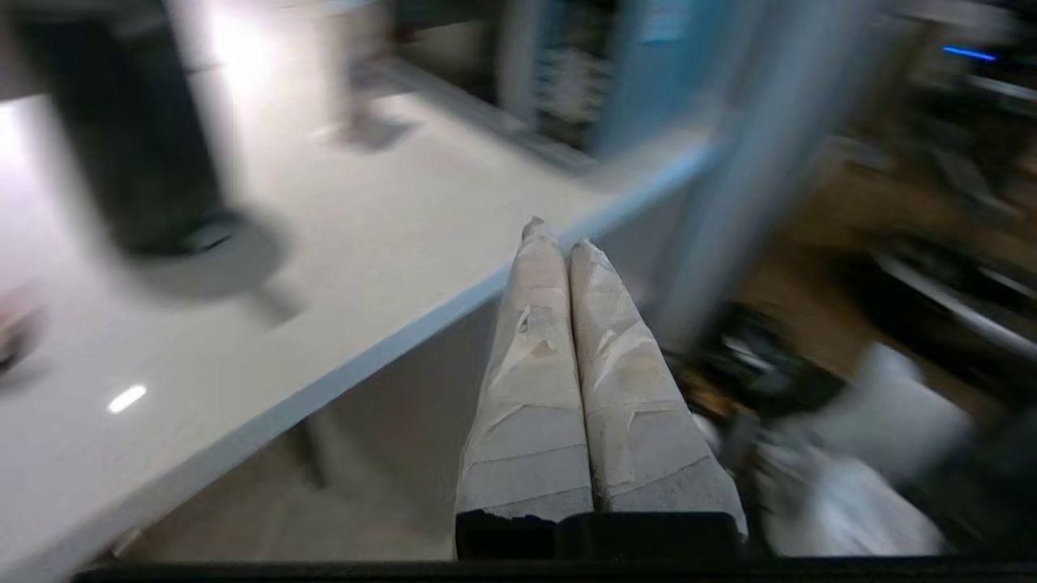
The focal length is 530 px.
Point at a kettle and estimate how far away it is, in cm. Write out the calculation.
Position in the image: (134, 130)
Endpoints: (69, 137), (192, 98)
Apparent span = sqrt((192 - 69)**2 + (137 - 98)**2) = 129 px
Actual span ~ 10.2 cm
Distance = focal length * actual span / apparent span = 530 * 10.2 / 129 = 41.9 cm
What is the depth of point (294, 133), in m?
0.68
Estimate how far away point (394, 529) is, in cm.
123.2
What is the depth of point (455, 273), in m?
0.54
